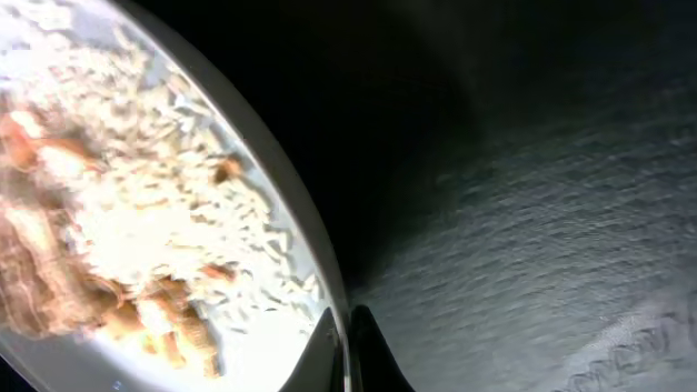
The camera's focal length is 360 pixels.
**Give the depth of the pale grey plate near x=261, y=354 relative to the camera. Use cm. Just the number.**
12.1

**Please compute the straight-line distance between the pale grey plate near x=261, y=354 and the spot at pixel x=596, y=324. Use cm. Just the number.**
9.8

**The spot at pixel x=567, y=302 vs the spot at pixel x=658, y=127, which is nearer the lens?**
spot at pixel x=658, y=127

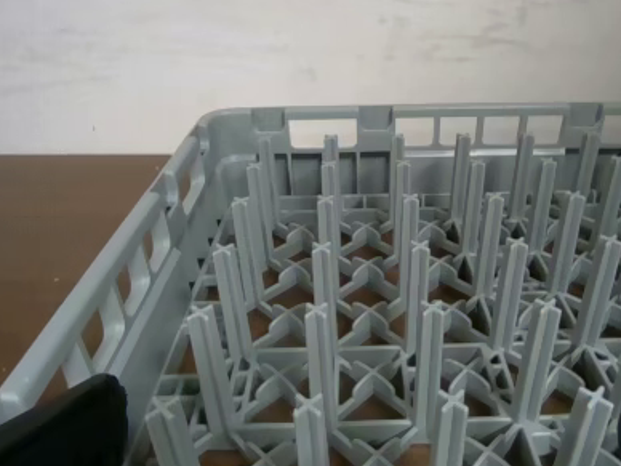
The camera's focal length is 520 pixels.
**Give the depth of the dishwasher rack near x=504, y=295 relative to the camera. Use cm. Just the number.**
29.4

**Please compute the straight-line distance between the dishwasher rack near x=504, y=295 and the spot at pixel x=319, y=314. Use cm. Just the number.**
12.1

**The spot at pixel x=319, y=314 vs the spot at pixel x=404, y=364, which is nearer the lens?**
spot at pixel x=319, y=314

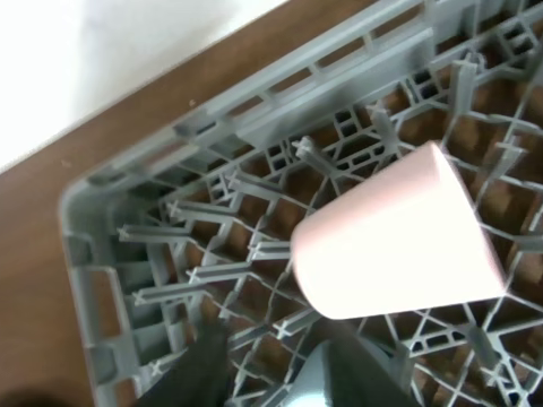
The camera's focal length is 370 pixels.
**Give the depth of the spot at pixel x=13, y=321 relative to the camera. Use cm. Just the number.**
48.1

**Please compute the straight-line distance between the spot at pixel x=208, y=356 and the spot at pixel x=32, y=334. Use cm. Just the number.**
50.5

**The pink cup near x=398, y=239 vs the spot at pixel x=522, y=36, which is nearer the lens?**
pink cup near x=398, y=239

